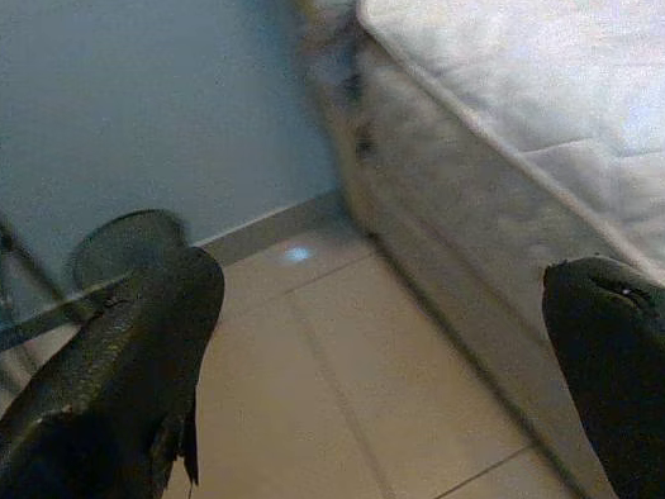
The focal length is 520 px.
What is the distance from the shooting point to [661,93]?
48.4 centimetres

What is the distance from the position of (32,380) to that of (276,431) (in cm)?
94.5

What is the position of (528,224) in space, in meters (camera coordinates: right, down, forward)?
(0.224, -0.028, 0.587)

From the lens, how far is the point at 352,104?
0.98 m

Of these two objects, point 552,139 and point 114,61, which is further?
point 114,61

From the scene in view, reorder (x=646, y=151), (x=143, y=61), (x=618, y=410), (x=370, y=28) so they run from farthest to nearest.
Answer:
(x=143, y=61) > (x=370, y=28) > (x=646, y=151) > (x=618, y=410)

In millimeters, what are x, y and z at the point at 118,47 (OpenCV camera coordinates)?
(-393, -371, 944)

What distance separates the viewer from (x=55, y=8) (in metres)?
0.89

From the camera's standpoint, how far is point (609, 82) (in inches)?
20.42

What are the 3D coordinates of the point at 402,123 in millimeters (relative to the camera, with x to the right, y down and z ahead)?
(108, -195, 800)

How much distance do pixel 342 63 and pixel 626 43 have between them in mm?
490

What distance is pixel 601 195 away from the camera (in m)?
0.48

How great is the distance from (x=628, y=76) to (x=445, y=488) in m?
0.67

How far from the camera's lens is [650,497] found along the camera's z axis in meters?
0.07

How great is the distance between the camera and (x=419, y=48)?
2.364 ft

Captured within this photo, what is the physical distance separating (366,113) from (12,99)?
2.100 ft

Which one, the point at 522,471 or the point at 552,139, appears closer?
the point at 552,139

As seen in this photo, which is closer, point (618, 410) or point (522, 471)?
point (618, 410)

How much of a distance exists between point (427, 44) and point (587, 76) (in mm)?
244

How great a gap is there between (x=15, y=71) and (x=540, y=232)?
35.85 inches

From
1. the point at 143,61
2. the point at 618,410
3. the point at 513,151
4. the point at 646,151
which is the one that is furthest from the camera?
the point at 143,61

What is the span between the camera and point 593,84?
20.77 inches

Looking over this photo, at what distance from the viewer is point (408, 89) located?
2.440 feet
